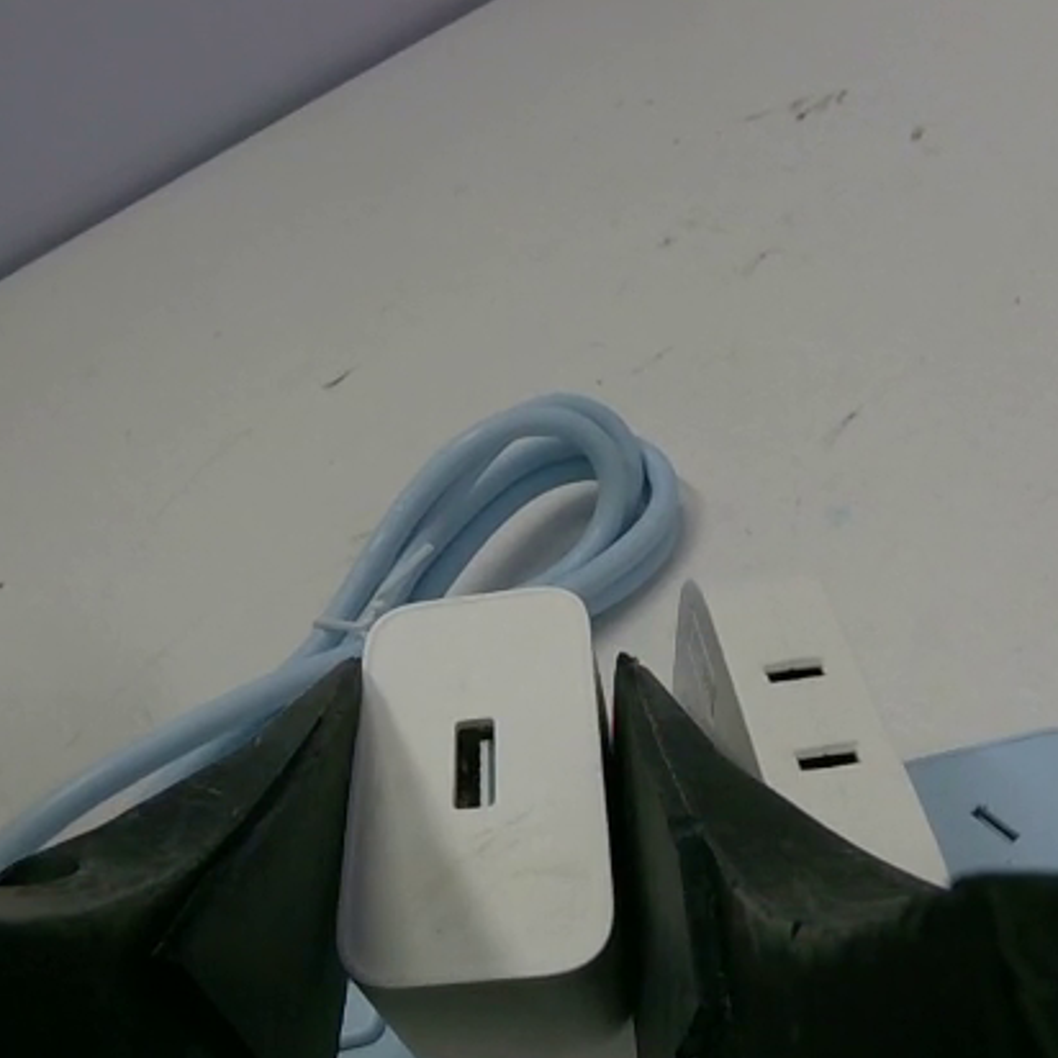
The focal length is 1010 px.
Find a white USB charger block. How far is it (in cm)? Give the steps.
Position in the image: (478, 841)
Endpoints: (341, 871), (610, 846)
Apparent size = sqrt((610 - 341)**2 + (871 - 846)**2) = 270 px
Physical size ~ 3.0 cm
Distance = focal length * physical size / apparent size = 1010 * 3.0 / 270 = 11.2 cm
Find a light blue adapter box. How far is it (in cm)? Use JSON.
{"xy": [1038, 815], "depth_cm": 16.8}
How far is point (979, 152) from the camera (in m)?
0.29
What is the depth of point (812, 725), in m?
0.13
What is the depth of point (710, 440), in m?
0.26
